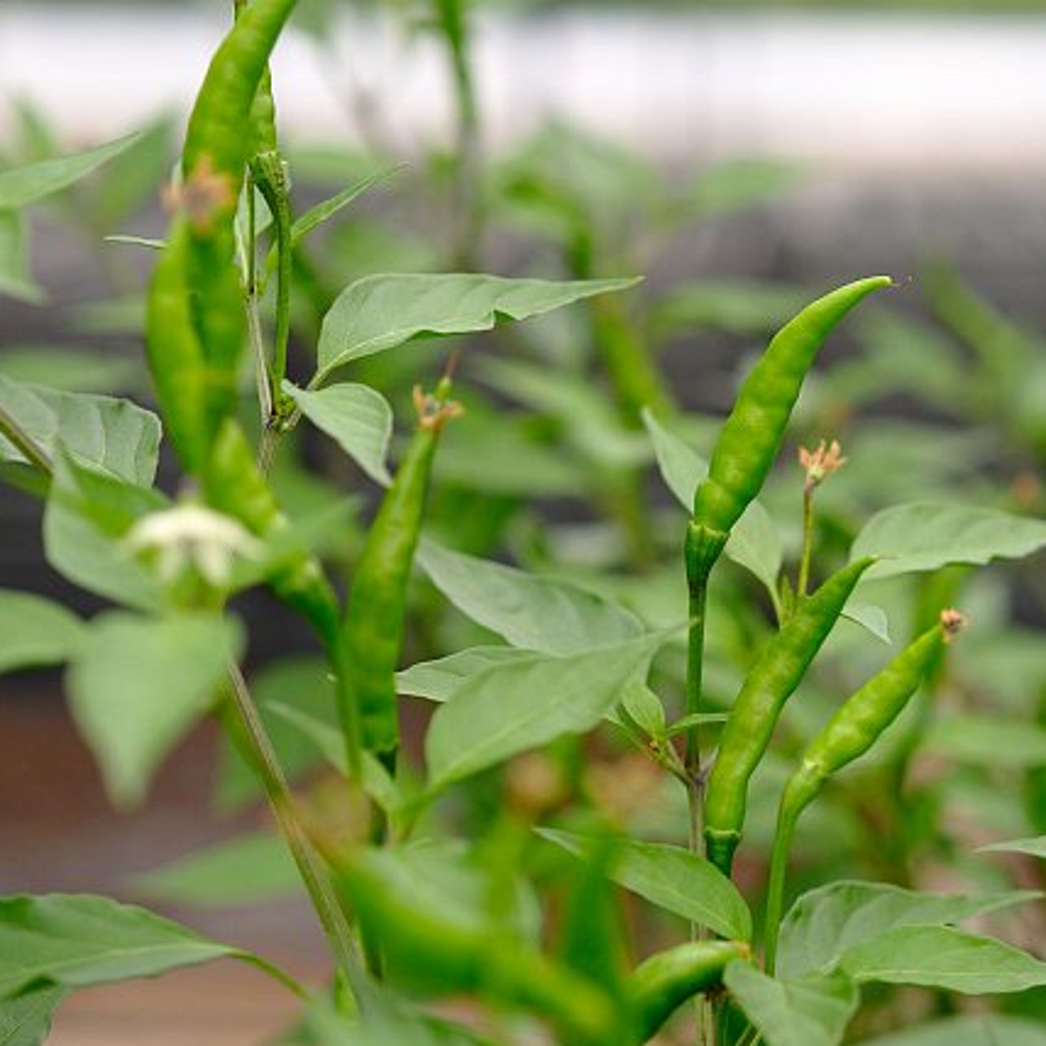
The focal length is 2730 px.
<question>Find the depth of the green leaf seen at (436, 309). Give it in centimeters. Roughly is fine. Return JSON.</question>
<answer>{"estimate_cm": 43}</answer>
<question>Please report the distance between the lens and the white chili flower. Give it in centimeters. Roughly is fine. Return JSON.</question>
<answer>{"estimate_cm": 37}</answer>
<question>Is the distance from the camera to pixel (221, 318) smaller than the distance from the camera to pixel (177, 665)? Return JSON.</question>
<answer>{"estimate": false}</answer>
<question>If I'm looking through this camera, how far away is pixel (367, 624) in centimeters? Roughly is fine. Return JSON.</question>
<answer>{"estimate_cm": 38}</answer>
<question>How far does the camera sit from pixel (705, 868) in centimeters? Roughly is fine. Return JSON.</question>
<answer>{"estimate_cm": 41}</answer>
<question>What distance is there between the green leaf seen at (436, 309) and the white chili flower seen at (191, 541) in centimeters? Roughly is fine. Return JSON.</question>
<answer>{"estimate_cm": 8}</answer>
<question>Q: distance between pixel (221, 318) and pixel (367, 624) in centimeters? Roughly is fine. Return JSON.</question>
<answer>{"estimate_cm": 5}</answer>
